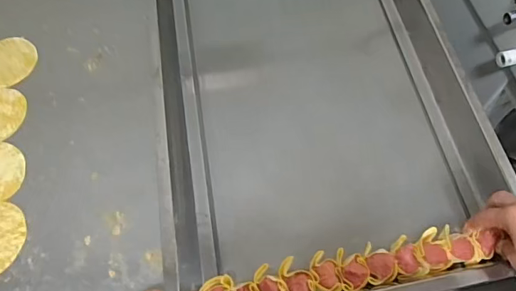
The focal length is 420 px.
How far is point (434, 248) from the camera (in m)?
0.45
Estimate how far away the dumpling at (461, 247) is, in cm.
46.0
